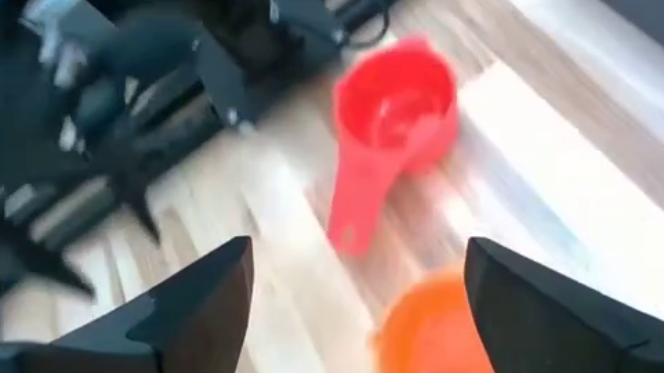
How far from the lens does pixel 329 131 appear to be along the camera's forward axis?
13.80 inches

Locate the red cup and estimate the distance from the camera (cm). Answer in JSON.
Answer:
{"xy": [394, 104], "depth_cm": 33.5}

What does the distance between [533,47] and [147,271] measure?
34.3 cm

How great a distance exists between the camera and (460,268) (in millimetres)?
280

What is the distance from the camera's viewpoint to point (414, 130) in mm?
321

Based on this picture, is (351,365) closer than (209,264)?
No

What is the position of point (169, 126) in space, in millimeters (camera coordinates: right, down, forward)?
(-141, -52, 378)

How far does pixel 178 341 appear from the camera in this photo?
0.202 ft

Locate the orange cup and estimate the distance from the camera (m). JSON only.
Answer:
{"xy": [438, 343], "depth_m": 0.268}

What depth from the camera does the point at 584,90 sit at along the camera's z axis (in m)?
0.291

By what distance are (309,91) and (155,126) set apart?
0.142 meters

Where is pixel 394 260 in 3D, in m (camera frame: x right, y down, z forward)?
(0.040, 0.049, 0.297)

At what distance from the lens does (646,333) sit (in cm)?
6.3

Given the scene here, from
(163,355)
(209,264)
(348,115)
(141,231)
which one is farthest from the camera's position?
(141,231)

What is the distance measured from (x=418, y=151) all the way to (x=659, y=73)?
0.153 m

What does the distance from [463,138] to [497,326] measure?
0.234 metres

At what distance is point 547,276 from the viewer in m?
0.083

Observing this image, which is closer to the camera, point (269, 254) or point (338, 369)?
point (338, 369)

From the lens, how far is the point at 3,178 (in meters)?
0.177
